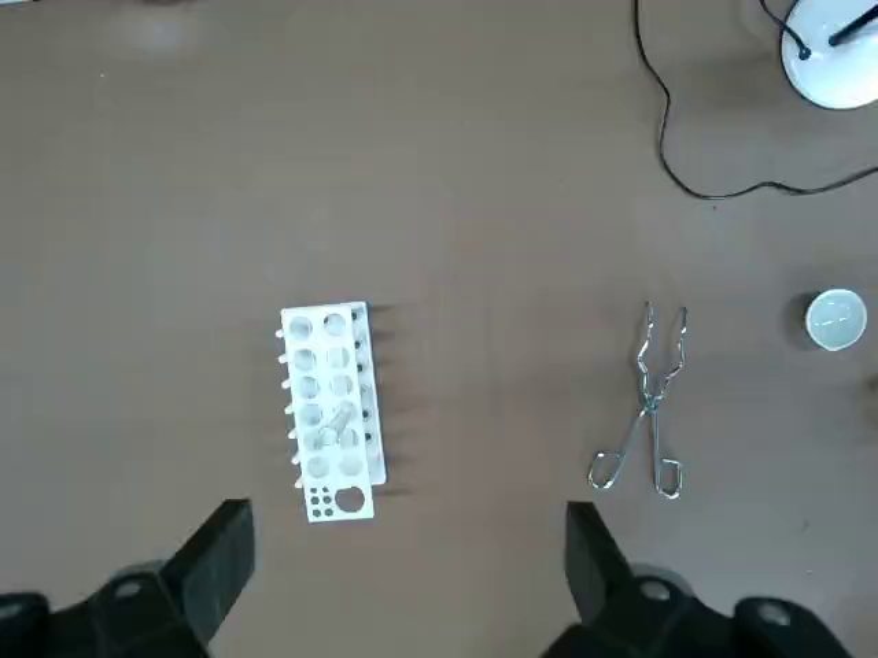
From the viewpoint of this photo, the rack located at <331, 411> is 54 centimeters away.
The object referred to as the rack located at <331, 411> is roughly 22 centimeters long.
